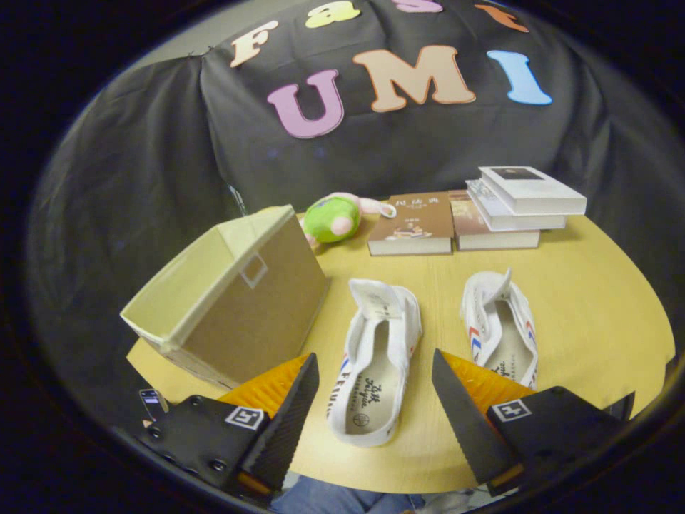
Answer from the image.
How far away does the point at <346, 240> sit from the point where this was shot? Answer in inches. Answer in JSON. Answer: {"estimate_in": 21.6}
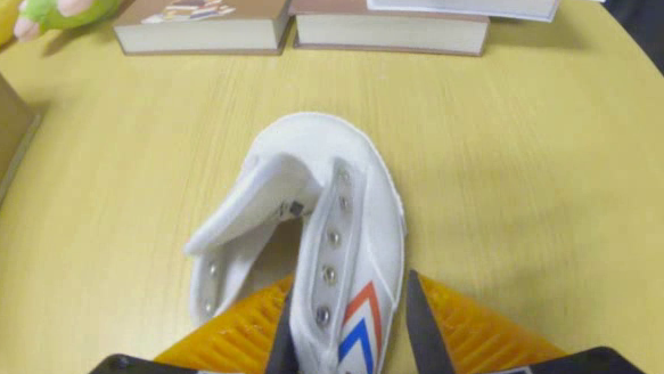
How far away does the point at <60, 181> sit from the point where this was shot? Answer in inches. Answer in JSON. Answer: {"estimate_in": 9.4}
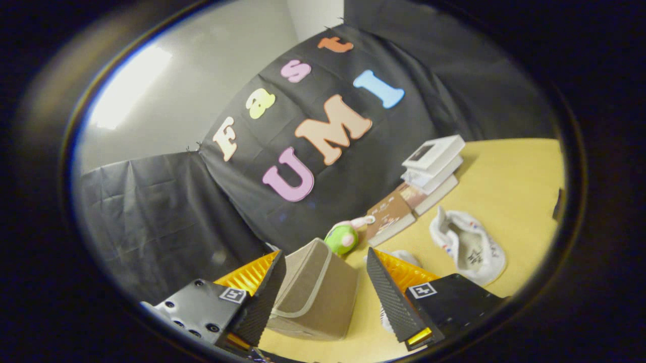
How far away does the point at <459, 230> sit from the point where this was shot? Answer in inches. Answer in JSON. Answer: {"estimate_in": 8.8}
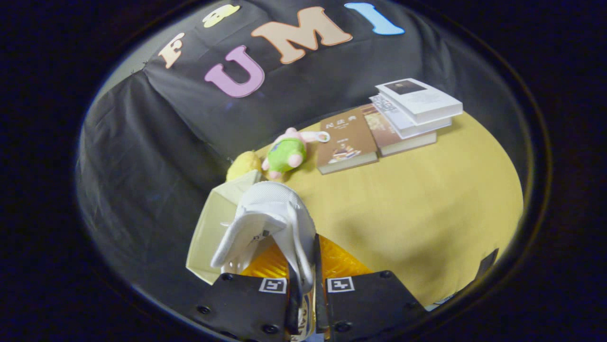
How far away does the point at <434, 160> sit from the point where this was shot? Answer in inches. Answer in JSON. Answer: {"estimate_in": 11.2}
